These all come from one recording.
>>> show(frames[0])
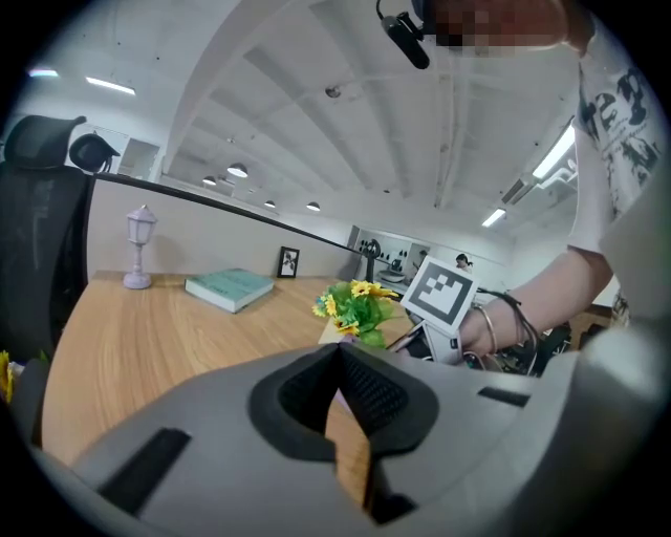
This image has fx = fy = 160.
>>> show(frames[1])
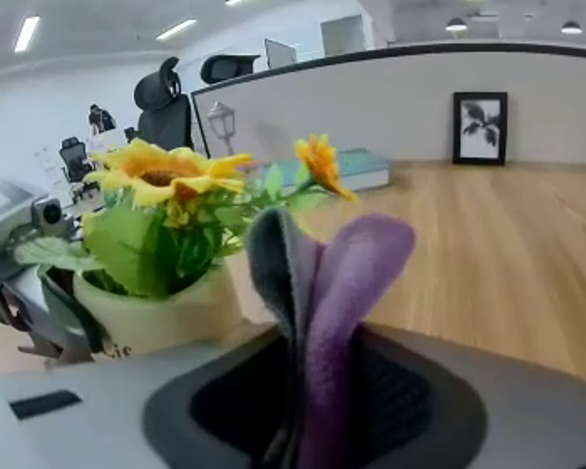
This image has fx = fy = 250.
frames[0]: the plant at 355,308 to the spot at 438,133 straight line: 3.4 m.
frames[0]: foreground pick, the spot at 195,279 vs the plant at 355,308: The plant at 355,308.
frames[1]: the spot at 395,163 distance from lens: 0.5 m.
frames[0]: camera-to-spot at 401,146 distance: 2.8 m.
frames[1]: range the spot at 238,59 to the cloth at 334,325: 1.3 m.
